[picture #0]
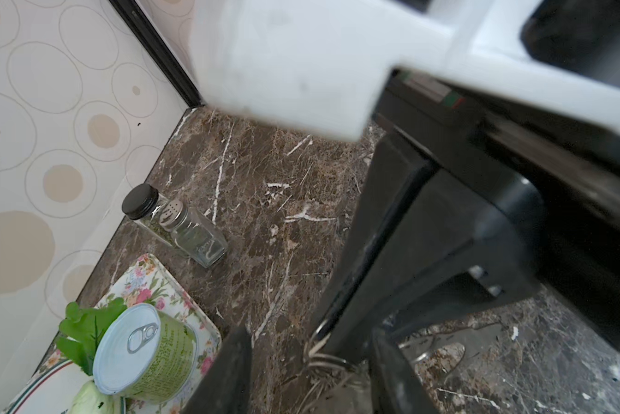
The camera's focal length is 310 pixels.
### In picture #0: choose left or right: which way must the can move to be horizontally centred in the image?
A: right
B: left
A

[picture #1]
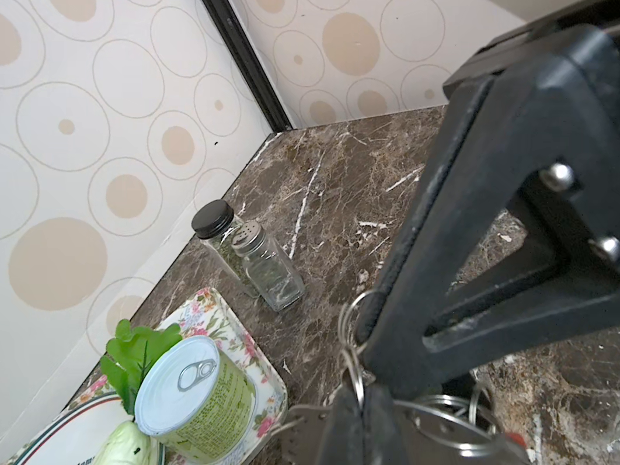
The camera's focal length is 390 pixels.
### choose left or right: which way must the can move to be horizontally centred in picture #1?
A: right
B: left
A

